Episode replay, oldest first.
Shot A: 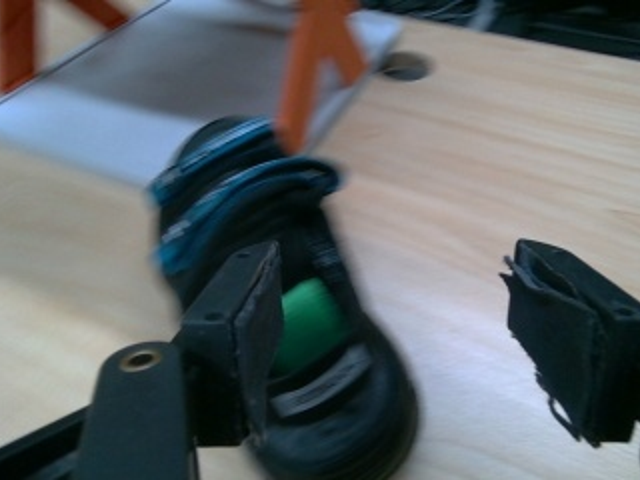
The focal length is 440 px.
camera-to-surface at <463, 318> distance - 20.7 centimeters
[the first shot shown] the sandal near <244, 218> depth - 17.2 centimeters
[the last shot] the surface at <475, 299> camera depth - 21.3 centimeters
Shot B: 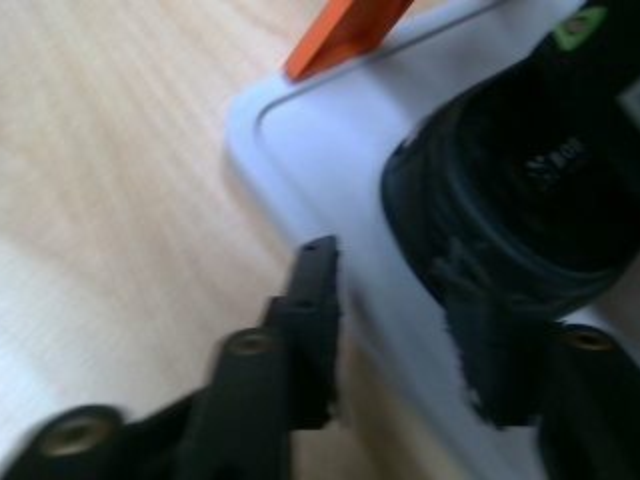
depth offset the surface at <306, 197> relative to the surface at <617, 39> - 4.1 centimeters
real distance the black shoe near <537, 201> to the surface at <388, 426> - 7.3 centimeters
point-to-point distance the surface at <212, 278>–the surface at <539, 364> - 8.8 centimeters
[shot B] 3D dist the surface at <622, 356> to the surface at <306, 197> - 9.2 centimeters
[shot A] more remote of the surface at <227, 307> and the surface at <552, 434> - The surface at <552, 434>
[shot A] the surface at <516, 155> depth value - 27.8 centimeters
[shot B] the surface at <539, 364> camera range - 6.9 centimeters
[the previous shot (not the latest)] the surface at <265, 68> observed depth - 35.0 centimeters
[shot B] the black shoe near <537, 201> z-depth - 11.0 centimeters
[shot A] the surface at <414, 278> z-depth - 22.4 centimeters
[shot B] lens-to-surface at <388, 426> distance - 11.7 centimeters
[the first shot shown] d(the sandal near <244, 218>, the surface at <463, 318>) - 11.4 centimeters
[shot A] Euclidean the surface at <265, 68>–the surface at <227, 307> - 31.3 centimeters
